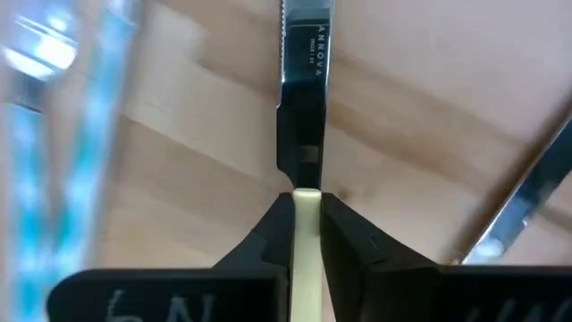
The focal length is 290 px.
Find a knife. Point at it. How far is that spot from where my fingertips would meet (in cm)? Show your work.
Where the fingertips would meet: pixel (312, 210), depth ≈ 10.9 cm
Knife: pixel (307, 14), depth ≈ 8.7 cm
Ahead = object depth − fingertip depth = 8.7 − 10.9 = -2.2 cm
Right of the fingertips ≈ -0.4 cm
Down from the fingertips ≈ -6.2 cm
Distance = √(ahead² + right² + down²) = √((-2.2)² + (-0.4)² + (-6.2)²) = 6.6 cm
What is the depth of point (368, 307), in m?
0.064
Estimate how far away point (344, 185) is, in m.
0.125
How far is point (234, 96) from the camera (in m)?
0.118
